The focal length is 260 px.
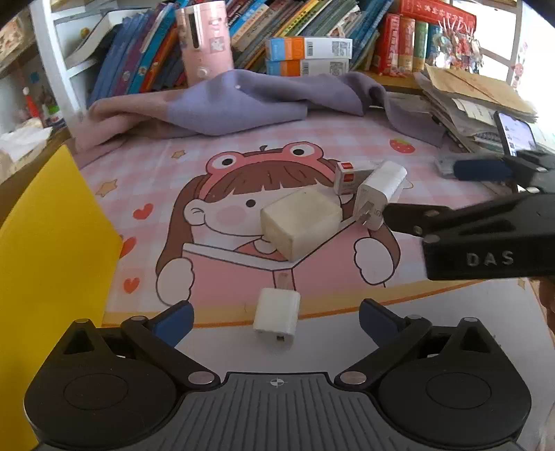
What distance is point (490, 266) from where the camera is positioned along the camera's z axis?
0.07 metres

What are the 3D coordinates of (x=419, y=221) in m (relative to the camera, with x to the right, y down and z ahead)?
(0.078, -0.010, 0.129)

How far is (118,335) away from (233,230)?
154 mm

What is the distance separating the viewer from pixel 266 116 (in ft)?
1.09

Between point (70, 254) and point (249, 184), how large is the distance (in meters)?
0.18

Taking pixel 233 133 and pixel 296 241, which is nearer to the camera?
pixel 296 241

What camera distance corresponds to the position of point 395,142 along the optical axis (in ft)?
1.03

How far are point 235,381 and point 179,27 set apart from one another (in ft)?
1.51

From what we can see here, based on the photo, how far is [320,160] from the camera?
0.943ft

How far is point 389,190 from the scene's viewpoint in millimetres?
188

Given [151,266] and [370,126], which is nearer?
[151,266]

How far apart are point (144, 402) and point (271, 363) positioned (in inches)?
4.59

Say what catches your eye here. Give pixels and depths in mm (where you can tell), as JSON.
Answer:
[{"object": "yellowed cube charger", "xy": [300, 223], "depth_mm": 189}, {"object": "small white charger", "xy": [276, 316], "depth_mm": 147}, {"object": "larger white charger", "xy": [380, 193], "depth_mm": 186}, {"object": "purple cloth", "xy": [250, 101], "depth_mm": 318}, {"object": "yellow box", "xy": [48, 250]}]

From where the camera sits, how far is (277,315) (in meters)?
0.15

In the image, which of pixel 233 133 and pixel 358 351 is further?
pixel 233 133

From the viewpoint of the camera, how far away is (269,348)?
15.9 centimetres

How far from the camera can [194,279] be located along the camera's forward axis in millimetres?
195

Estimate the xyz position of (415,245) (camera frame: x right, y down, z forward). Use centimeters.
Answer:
(12.0, 0.5, 20.4)
